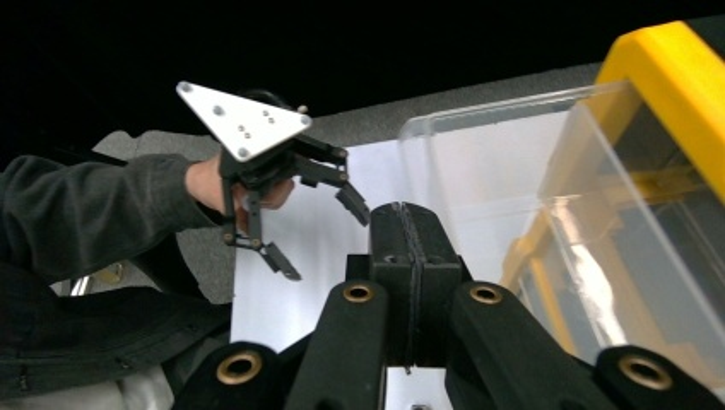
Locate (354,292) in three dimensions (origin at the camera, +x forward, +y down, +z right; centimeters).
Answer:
(7.4, 1.8, -0.2)

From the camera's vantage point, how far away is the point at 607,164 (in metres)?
0.153

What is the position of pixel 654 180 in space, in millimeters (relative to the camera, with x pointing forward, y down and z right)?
(217, -15, 171)

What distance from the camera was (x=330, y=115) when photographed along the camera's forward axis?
1279 mm

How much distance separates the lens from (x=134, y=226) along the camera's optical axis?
1.309 ft

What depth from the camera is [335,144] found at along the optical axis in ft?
4.155

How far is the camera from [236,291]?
1.439 ft

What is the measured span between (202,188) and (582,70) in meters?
1.291

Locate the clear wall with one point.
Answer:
(548, 205)

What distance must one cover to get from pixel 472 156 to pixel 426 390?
0.270 m

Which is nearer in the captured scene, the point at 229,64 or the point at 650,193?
the point at 650,193

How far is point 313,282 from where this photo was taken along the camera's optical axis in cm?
43.6

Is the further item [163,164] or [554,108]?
[163,164]

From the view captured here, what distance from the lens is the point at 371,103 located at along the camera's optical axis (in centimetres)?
126.2

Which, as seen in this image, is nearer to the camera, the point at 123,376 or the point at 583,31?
the point at 123,376

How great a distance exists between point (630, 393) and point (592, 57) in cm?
141.3

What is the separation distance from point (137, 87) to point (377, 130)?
2.428 ft

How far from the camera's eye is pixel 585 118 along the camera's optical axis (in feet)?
0.527
